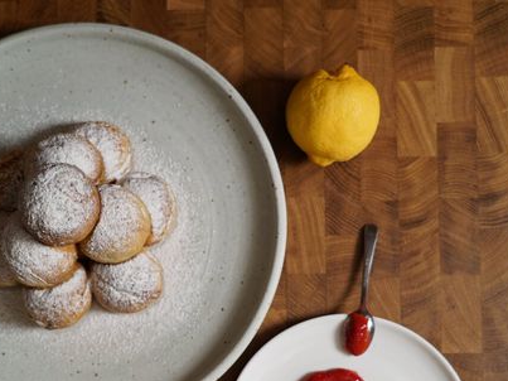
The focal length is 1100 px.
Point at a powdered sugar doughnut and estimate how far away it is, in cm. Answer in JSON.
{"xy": [59, 205], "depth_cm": 70.6}
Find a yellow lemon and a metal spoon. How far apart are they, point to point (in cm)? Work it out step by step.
Yellow lemon: pixel (333, 115), depth ≈ 76.6 cm
Metal spoon: pixel (364, 292), depth ≈ 81.1 cm
Gap across the image ≈ 12.6 cm
Depth gap = 81.1 − 76.6 = 4.5 cm
Distance = √(gap across the image² + depth gap²) = √(12.6² + 4.5²) = 13.4 cm
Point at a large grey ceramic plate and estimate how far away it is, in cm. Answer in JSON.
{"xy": [192, 255], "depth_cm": 80.2}
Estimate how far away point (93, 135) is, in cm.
77.0
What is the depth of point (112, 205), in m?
0.73
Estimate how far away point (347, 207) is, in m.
0.82
